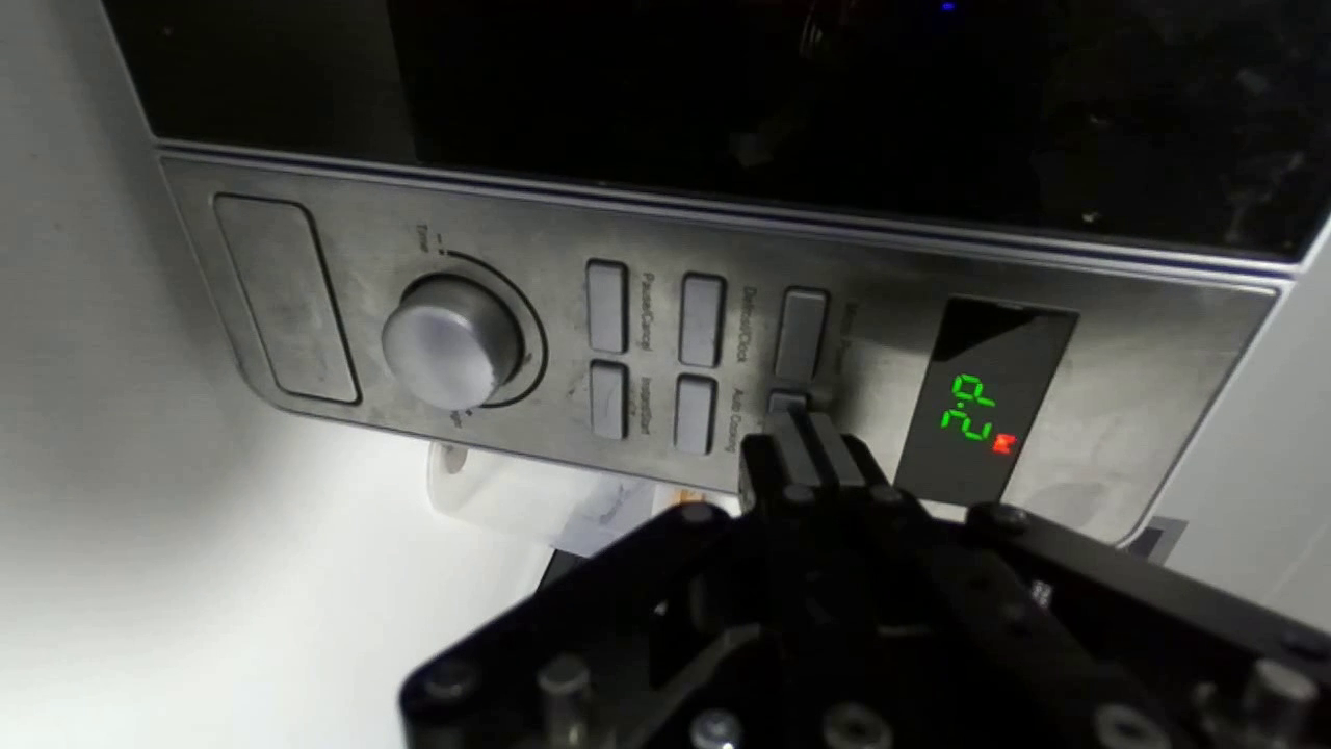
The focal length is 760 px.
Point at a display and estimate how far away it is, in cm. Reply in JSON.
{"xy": [984, 406], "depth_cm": 15.9}
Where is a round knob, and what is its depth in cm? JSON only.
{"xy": [453, 342], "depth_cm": 17.4}
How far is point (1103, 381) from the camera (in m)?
0.150
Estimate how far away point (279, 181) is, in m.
0.171
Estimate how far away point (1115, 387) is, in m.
0.150
